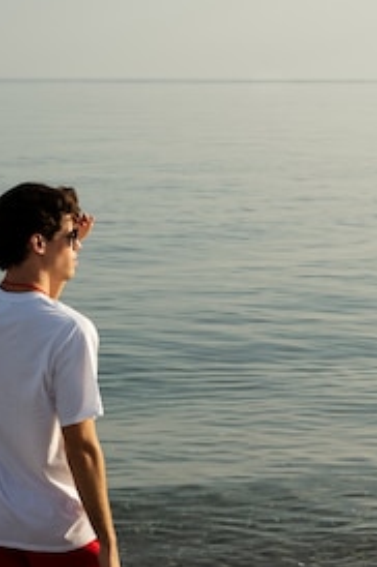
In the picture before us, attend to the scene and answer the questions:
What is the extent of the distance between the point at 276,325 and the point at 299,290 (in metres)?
3.09

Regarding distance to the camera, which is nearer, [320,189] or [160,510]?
[160,510]

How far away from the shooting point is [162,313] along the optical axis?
65.4 ft

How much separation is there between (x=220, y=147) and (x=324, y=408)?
41134mm

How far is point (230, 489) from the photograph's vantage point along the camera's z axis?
11.0m

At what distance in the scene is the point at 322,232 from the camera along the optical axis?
95.0 ft

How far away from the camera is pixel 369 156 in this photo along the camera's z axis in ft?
169

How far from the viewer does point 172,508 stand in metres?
10.4

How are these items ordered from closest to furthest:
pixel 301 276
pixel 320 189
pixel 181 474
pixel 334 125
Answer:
pixel 181 474 → pixel 301 276 → pixel 320 189 → pixel 334 125

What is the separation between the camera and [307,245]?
27.1 m

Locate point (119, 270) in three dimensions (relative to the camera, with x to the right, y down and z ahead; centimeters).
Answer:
(-103, -20, 2434)

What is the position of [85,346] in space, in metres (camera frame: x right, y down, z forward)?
(-0.29, 0.18, 4.62)

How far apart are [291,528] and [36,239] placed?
5.53 meters

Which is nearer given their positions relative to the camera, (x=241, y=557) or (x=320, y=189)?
(x=241, y=557)

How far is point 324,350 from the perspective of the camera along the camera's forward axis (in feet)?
56.7

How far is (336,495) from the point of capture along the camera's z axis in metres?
10.7

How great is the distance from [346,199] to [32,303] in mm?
30545

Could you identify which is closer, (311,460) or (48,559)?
(48,559)

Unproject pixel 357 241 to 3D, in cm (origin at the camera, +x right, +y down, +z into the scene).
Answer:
(290, -73, 2786)

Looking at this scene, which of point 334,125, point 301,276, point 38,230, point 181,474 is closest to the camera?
point 38,230

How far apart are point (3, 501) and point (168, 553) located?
188 inches

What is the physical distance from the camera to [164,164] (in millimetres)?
45894

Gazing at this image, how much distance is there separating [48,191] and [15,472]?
83cm
